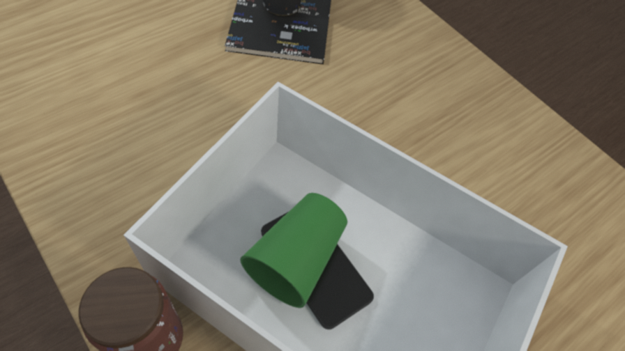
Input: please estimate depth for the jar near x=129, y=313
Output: approximately 42.8 cm
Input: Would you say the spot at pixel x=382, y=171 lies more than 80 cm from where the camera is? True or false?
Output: false
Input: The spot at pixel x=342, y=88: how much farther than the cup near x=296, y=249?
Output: approximately 24.8 cm
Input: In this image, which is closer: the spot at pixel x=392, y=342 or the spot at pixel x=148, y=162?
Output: the spot at pixel x=392, y=342
